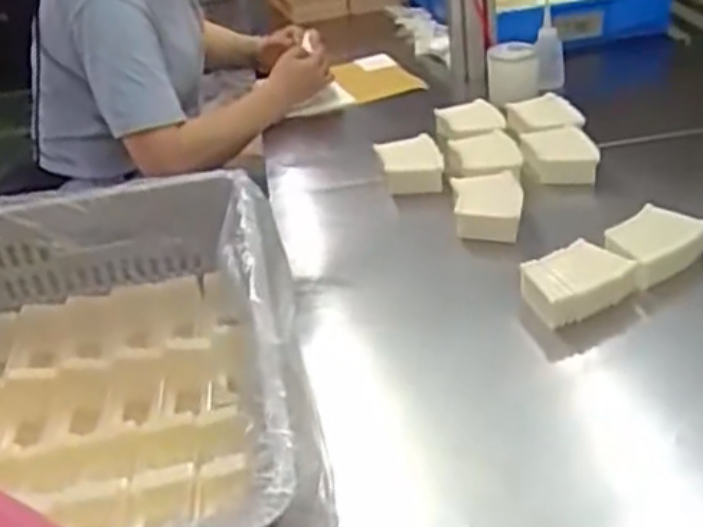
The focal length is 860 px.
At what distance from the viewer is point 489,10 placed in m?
1.633

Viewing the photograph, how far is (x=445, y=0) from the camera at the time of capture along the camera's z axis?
1.930m

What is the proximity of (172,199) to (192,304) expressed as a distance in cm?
12.9

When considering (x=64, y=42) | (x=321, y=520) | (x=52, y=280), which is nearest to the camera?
(x=321, y=520)

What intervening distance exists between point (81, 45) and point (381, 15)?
33.29 inches

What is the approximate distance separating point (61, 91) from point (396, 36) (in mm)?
933

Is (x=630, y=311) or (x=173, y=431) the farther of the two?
(x=630, y=311)

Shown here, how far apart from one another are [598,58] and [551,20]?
7.28 inches

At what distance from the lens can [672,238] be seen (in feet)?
3.107

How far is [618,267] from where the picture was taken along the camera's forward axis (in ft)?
3.047

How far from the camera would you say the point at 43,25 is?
1.386 m

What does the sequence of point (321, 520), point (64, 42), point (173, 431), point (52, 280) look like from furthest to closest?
point (64, 42)
point (52, 280)
point (173, 431)
point (321, 520)

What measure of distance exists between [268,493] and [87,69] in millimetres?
966

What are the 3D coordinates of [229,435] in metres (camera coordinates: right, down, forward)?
(-0.112, 0.159, 0.803)

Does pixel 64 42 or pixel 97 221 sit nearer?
pixel 97 221

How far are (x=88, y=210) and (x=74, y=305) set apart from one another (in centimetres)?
12.3

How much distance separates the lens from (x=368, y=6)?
2.050m

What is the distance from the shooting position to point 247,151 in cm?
151.8

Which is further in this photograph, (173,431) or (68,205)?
(68,205)

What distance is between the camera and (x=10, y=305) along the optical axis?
1.006 m

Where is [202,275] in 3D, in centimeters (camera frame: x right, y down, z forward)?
(-17.7, 1.5, 103.3)

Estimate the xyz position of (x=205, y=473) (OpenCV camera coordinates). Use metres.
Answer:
(-0.113, 0.163, 0.675)

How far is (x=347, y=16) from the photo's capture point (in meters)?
2.111
